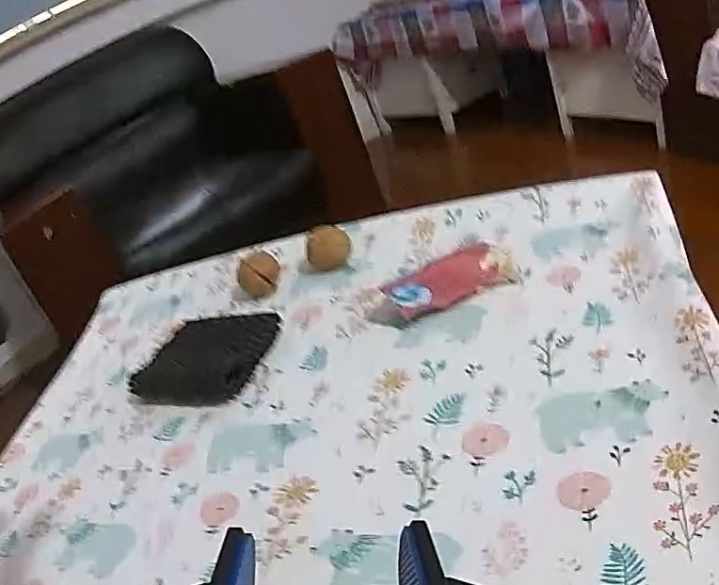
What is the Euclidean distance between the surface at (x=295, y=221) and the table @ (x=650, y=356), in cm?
117.6 cm

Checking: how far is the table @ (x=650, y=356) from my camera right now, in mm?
273 mm

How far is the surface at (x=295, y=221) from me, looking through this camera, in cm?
139.2 cm

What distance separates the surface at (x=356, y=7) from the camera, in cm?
226.2 cm

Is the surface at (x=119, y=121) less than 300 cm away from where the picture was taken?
yes

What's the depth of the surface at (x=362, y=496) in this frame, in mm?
258 mm

